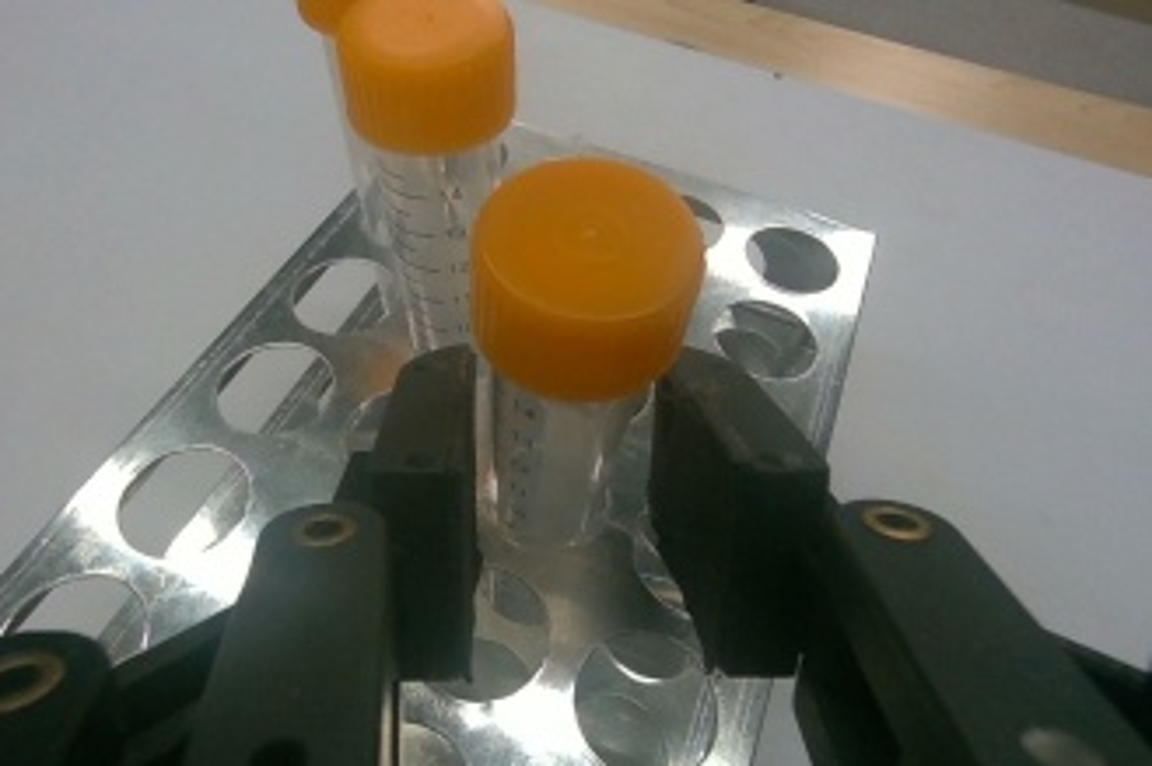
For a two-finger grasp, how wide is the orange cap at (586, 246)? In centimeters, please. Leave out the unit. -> 1.8
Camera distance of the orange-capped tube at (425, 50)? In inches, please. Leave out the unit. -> 3.3
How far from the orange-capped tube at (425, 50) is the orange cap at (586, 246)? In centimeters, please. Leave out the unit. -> 3.6
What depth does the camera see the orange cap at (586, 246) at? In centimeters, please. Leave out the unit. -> 6.4
